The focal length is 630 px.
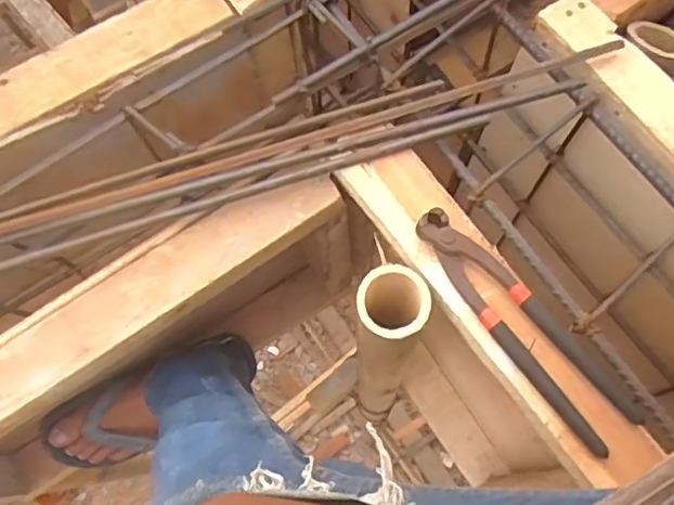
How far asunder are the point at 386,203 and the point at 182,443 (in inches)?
10.00

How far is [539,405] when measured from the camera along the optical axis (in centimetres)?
47.6

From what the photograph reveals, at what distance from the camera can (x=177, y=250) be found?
53.0 centimetres

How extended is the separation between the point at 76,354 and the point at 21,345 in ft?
0.155

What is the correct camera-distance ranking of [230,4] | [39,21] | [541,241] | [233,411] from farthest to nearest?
[39,21], [541,241], [230,4], [233,411]

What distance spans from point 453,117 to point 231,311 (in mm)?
391

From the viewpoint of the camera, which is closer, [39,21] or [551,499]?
[551,499]

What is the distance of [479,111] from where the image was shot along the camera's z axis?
551 mm

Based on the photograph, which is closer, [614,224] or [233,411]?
[233,411]

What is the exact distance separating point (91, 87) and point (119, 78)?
1.06 inches

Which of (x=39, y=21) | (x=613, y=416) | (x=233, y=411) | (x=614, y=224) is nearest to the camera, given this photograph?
(x=613, y=416)

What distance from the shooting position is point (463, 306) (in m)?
0.496

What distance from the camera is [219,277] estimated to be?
0.523 m

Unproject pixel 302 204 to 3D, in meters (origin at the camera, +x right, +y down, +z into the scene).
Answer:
(-0.029, -0.042, 0.543)

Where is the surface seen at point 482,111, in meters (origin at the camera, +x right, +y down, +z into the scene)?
(0.128, -0.124, 0.551)

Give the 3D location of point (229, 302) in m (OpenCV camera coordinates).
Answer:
(-0.136, 0.063, 0.793)

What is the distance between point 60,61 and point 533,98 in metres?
0.429

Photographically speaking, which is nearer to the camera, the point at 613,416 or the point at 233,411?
the point at 613,416

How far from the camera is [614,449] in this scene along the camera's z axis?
1.518ft

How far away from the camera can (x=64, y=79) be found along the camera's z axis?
56.7 centimetres

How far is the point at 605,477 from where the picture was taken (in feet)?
1.510

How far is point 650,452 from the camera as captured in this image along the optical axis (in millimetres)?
462

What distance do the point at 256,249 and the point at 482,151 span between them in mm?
412
